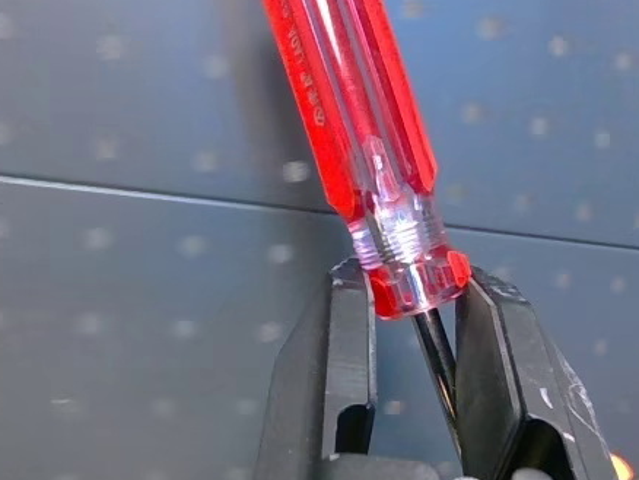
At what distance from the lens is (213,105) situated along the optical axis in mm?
162

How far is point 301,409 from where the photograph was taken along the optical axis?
7.6cm

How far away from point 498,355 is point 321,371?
2.8 cm

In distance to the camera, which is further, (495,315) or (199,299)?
(199,299)

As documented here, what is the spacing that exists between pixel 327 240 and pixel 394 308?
67 mm

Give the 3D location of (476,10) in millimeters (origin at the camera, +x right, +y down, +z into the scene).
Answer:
(47, -68, 168)

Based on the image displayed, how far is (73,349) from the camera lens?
0.171 metres

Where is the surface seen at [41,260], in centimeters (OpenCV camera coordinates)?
(-7.6, 0.6, 16.5)

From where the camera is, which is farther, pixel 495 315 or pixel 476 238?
pixel 476 238

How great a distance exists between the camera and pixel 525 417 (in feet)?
0.247

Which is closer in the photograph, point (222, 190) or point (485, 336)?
point (485, 336)

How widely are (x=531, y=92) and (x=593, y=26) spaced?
0.095ft

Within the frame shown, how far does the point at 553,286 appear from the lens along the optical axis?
0.633 ft

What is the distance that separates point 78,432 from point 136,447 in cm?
1.7

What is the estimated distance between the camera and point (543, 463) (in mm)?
76

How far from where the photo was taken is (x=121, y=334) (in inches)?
6.80

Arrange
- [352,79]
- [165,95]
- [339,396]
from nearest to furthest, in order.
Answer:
[339,396], [352,79], [165,95]

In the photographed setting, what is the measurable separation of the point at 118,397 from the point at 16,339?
0.033 meters

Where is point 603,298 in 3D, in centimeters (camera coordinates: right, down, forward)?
(10.2, 2.1, 19.7)

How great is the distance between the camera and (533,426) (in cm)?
7.5

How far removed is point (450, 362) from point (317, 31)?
0.070m

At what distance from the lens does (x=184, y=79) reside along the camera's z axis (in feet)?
0.522

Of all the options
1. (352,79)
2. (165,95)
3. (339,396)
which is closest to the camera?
(339,396)
